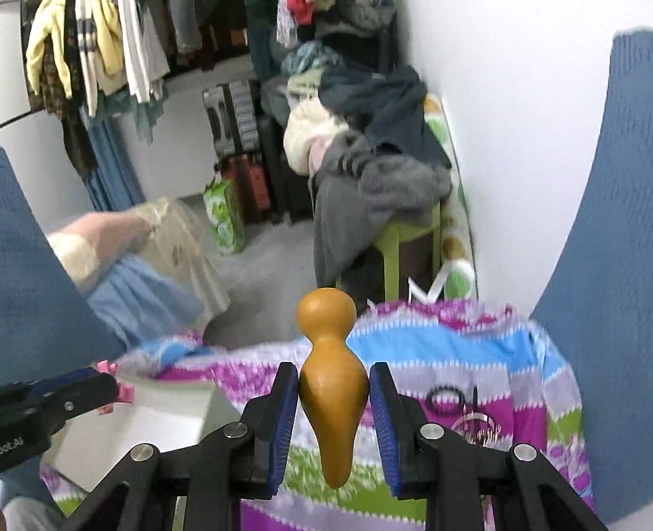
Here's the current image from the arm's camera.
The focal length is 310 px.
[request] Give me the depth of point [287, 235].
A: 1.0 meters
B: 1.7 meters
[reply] B
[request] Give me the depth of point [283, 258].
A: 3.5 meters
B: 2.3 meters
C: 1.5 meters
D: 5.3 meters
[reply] C
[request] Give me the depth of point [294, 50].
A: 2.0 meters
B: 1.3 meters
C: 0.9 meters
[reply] B
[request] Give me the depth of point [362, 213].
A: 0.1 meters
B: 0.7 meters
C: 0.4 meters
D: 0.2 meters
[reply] B
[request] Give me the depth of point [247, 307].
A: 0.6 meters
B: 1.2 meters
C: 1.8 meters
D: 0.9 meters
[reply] B
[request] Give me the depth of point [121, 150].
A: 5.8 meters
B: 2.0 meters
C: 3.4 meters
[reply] B
